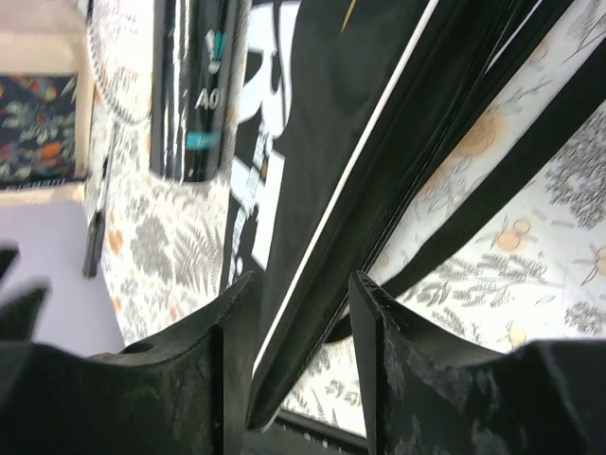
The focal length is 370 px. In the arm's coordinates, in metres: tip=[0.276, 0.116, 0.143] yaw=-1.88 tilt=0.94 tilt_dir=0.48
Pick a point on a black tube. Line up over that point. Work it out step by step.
Black tube: pixel (194, 30)
Where the gripper would land: (443, 222)
Offset right in the image ≈ -0.187 m
Offset up in the image ≈ 0.135 m
Image right, in the arm's axes = (cos(yaw), sin(yaw)) = (cos(-1.88), sin(-1.88)) = (-0.304, -0.953)
Image up, in the arm's axes = (-sin(yaw), cos(yaw)) = (0.953, -0.304)
Move = offset right × image right + offset up × image up = -0.187 × (-0.304, -0.953) + 0.135 × (0.953, -0.304) = (0.186, 0.137) m
Goal = tip + move = (0.276, 0.116) + (0.186, 0.137) = (0.462, 0.253) m
Length of the move = √(0.186² + 0.137²) = 0.231 m
Lined up already (within 0.02 m)? 0.231 ≥ 0.02, so no
